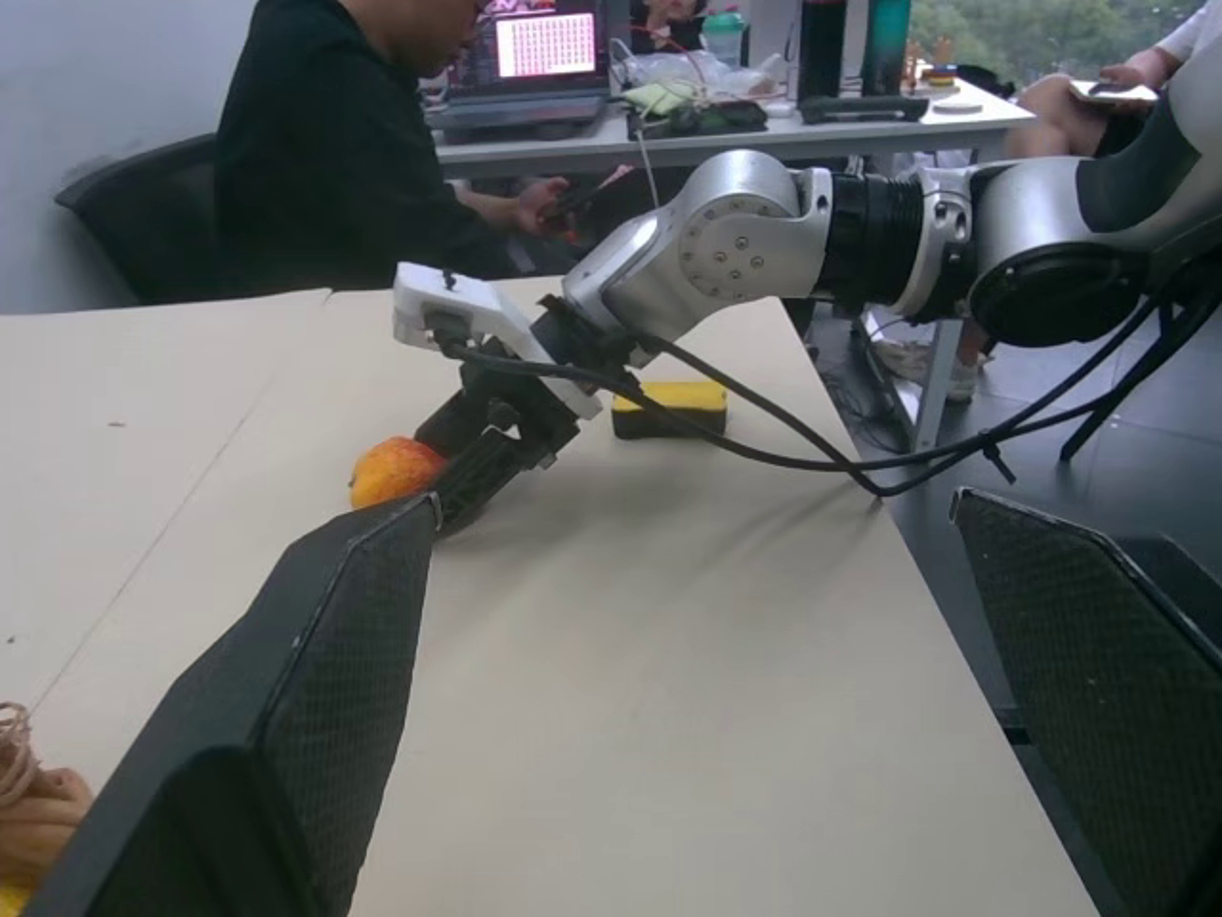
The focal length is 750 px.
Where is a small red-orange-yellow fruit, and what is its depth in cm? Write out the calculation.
Pixel: (401, 467)
Edge pixels: (351, 480), (440, 456)
Size in pixels = √((440 - 351)² + (480 - 456)²) = 92 px
Real size ≈ 4.7 cm
Distance from the camera = focal length · real size / size in pixels = 750 · 4.7 / 92 = 38.3 cm
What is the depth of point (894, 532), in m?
0.39
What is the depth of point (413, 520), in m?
0.09
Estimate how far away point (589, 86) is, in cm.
107.5
